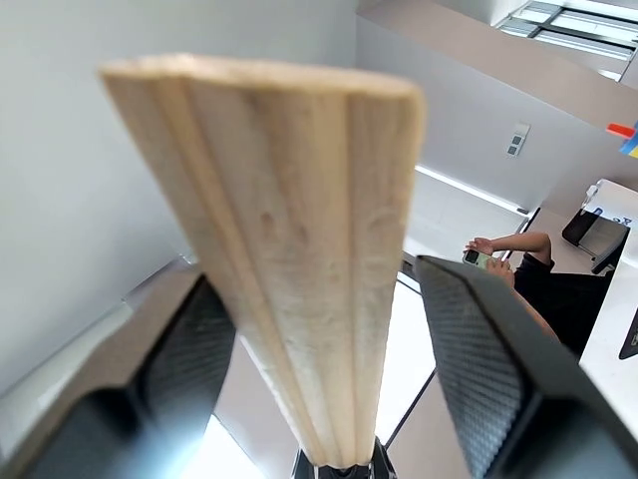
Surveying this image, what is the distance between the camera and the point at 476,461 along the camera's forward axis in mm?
66

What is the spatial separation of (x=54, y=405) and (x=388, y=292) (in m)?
0.068

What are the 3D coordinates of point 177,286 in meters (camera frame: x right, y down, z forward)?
(-0.034, 0.008, 0.071)

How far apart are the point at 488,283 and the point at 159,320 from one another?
73 mm

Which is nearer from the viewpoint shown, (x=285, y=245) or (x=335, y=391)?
(x=285, y=245)

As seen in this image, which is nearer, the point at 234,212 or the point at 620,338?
the point at 234,212

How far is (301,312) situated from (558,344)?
0.053m

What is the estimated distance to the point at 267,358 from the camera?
3.52 inches

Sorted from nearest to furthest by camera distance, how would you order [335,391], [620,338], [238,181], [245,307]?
[238,181]
[245,307]
[335,391]
[620,338]

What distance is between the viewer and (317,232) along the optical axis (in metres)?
0.062

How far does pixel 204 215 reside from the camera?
60 millimetres

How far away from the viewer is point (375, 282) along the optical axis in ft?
0.242

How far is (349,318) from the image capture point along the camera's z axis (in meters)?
0.079

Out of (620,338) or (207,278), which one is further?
(620,338)

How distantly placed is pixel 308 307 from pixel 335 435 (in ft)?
0.257

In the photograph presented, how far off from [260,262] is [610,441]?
0.064 meters

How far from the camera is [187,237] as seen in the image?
0.065m

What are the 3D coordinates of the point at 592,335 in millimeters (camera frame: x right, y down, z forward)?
(648, 198, 725)

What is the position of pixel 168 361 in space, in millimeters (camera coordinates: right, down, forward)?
(-31, 22, 60)

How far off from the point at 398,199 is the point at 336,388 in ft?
0.227

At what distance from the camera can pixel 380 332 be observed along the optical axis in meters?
0.086

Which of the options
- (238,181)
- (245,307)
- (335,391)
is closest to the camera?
(238,181)

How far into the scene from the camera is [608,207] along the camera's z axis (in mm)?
753
